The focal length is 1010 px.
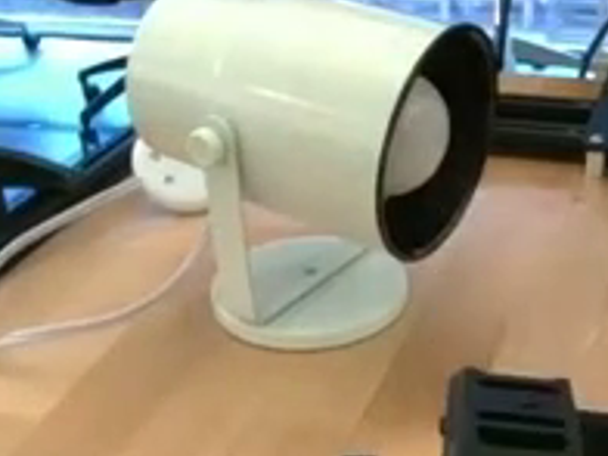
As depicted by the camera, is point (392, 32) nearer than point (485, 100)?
Yes

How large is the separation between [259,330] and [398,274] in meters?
0.088

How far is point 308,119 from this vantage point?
17.29 inches

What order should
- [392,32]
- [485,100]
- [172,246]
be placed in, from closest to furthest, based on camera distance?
[392,32] → [485,100] → [172,246]

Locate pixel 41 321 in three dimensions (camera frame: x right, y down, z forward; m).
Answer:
(-0.139, 0.051, 0.549)

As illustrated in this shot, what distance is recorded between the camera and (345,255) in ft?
1.842

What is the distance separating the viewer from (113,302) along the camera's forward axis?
0.565m

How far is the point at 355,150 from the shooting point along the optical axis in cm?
42.8

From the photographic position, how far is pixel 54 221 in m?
0.629

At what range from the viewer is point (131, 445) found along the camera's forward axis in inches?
17.72

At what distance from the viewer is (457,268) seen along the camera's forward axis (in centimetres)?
57.2

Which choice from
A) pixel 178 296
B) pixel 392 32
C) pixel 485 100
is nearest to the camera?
pixel 392 32

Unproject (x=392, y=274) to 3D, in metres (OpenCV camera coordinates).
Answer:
(0.049, 0.026, 0.551)

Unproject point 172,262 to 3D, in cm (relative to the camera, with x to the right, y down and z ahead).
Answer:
(-7.6, 2.1, 60.1)

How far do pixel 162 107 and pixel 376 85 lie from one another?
116 mm

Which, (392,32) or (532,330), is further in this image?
(532,330)

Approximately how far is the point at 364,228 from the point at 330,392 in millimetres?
85

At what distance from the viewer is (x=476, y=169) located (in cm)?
50.0

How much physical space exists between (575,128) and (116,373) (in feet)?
1.230

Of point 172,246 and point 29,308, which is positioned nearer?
point 29,308

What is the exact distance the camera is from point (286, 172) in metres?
0.452

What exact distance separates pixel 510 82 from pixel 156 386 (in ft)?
1.451

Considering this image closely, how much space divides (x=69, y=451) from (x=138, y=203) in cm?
25.3
